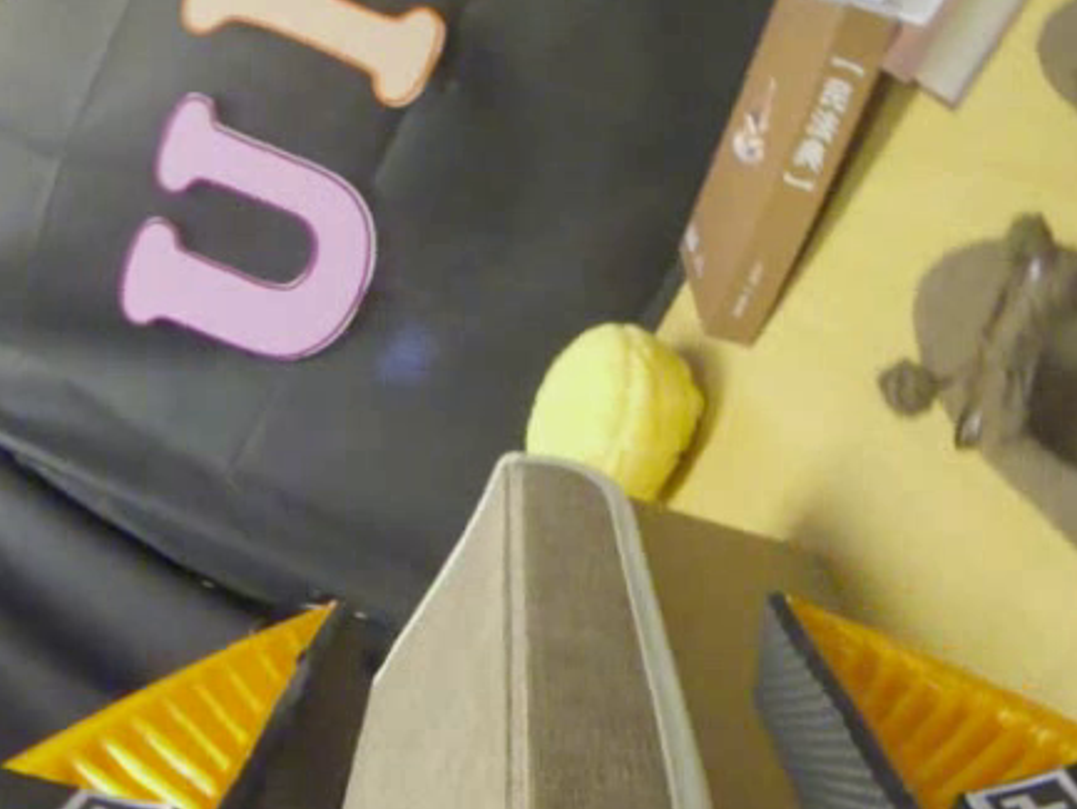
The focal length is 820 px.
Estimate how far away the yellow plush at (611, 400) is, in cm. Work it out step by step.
Real span ~ 11.6 cm
Edges: (548, 373), (691, 436)
Apparent span = sqrt((691 - 548)**2 + (436 - 373)**2) = 156 px
Distance = focal length * real span / apparent span = 820 * 11.6 / 156 = 61.0 cm
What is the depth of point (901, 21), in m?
0.453
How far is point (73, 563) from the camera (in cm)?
88.5
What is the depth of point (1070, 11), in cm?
27.0
